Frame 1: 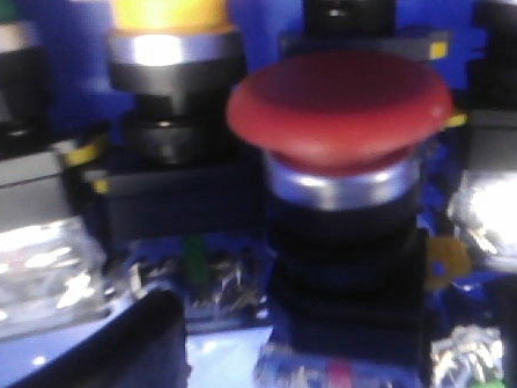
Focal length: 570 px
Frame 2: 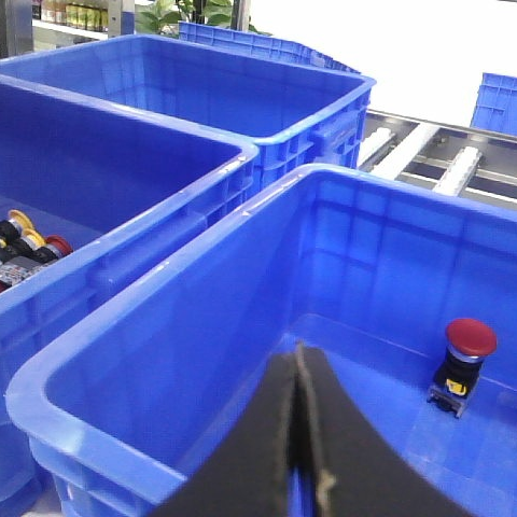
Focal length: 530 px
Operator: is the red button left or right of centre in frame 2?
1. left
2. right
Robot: 2.
